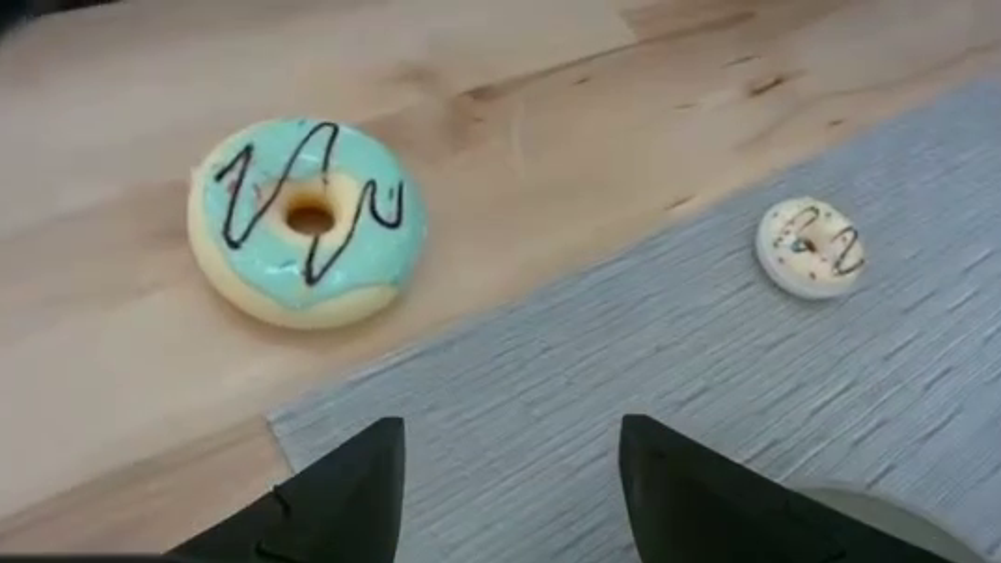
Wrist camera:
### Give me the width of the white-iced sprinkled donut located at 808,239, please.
0.047 m

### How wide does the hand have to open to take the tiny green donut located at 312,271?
roughly 0.080 m

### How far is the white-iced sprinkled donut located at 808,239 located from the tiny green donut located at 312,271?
About 0.219 m, straight-line.

